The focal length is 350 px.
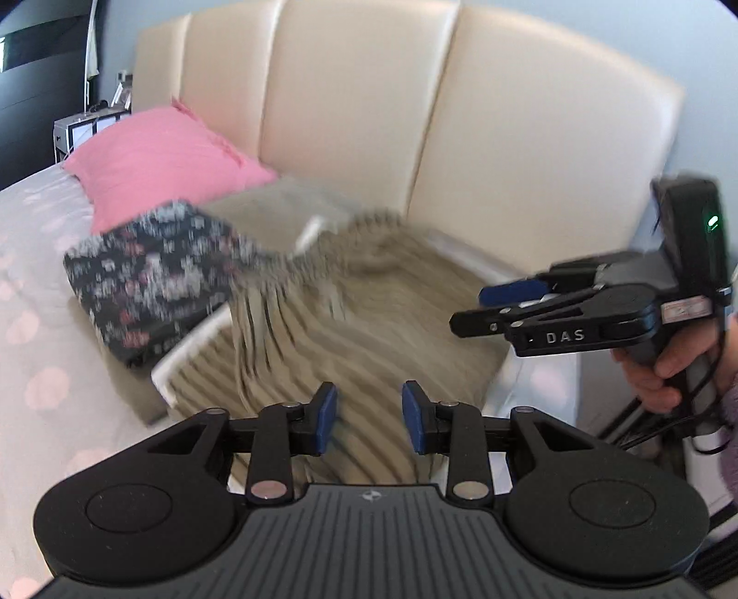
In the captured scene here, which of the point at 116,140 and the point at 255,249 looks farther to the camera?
the point at 116,140

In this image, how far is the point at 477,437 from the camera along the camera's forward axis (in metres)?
0.08

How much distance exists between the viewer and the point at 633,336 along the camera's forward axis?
0.13m

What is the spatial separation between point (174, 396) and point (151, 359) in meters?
0.09

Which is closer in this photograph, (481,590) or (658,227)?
(481,590)

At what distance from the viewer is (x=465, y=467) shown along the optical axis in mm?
67

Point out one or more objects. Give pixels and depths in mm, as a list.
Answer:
- olive striped garment [369,318]: 236 mm

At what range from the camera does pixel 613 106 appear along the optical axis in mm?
417

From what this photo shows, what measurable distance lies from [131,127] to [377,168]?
69.2cm

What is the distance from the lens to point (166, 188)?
541mm

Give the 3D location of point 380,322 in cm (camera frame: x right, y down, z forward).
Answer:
(0.5, 1.0, 23.6)

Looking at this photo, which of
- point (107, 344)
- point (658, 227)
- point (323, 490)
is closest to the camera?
point (323, 490)

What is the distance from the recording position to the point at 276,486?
6.1 cm

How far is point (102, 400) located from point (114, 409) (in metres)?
0.02

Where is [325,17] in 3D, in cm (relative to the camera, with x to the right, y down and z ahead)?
(-10.6, -65.2, 56.2)

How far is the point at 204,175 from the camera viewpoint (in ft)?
1.91

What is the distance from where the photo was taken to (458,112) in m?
0.57

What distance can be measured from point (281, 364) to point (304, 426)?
0.366 feet
